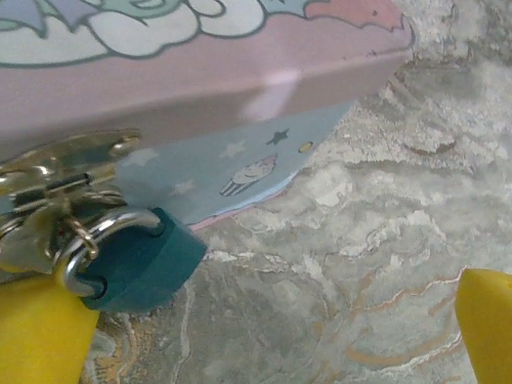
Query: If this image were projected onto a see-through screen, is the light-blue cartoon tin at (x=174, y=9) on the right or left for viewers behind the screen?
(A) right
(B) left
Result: A
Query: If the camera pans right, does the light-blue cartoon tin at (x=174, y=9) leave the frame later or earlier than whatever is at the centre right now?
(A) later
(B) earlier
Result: B
